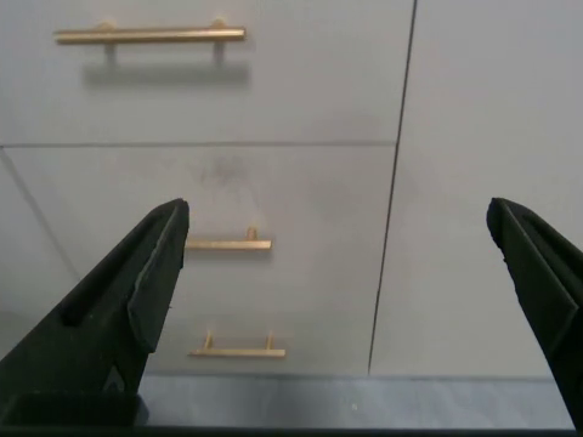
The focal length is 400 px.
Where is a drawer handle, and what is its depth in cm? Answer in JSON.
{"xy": [269, 352], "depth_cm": 64.1}
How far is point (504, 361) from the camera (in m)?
0.701
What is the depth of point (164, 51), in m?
0.336
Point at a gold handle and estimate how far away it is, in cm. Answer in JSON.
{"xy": [218, 34], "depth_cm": 30.3}
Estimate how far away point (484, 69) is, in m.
0.347
